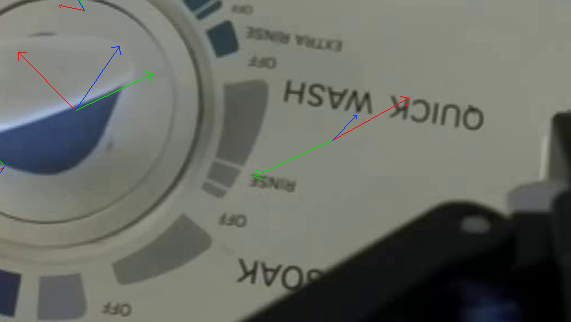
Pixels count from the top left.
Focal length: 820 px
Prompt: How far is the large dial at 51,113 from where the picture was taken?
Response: 172 mm

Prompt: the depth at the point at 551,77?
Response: 189 mm

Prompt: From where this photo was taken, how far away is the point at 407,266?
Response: 110 mm

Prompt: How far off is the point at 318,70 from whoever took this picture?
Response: 196 mm

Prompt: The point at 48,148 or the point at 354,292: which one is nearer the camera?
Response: the point at 354,292

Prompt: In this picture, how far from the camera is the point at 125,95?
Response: 185 mm

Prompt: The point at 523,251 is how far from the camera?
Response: 122 mm

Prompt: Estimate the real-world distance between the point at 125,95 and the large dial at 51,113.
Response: 18 mm

